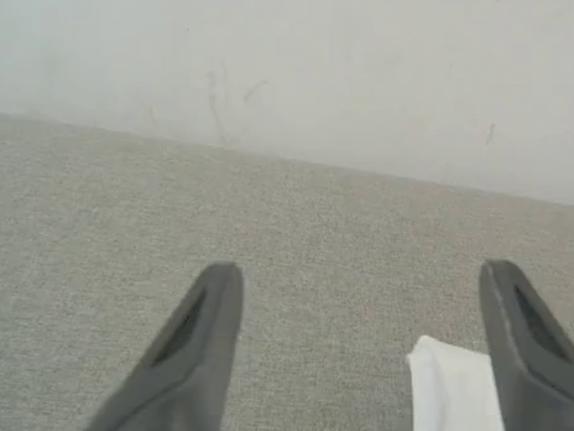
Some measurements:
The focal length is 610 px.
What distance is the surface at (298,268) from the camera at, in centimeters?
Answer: Roughly 32 centimeters.
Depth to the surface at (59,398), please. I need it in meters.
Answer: 0.25 meters or so.
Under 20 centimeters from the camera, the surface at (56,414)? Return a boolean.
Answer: false
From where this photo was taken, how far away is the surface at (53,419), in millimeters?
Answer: I'd estimate 239 millimeters.
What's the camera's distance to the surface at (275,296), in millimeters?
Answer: The camera is 303 millimeters from the surface at (275,296).
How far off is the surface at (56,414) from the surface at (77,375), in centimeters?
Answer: Estimated: 2 centimeters.
